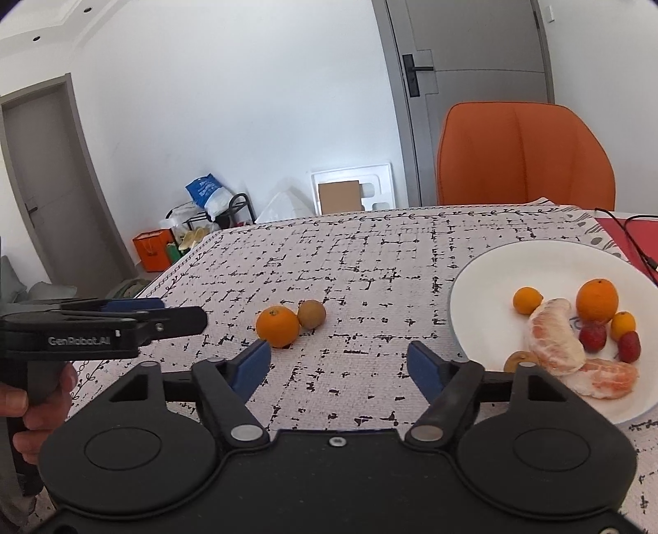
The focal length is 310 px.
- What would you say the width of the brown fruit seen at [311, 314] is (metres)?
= 0.026
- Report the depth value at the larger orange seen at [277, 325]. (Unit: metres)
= 0.259
